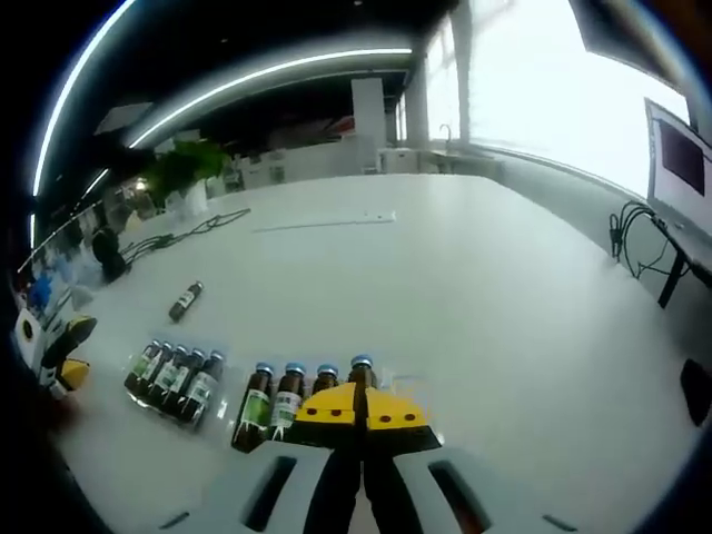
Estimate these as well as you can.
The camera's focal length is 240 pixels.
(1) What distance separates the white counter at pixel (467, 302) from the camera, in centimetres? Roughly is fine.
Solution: 23 centimetres or so.
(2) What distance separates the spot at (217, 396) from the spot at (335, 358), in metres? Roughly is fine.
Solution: Roughly 0.11 metres in a straight line.
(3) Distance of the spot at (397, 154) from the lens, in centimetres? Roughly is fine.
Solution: Roughly 257 centimetres from the viewpoint.
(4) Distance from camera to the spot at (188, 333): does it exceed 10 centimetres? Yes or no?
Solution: yes
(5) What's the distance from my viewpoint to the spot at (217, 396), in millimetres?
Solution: Its depth is about 141 millimetres.
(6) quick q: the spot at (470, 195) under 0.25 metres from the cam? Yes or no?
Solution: no
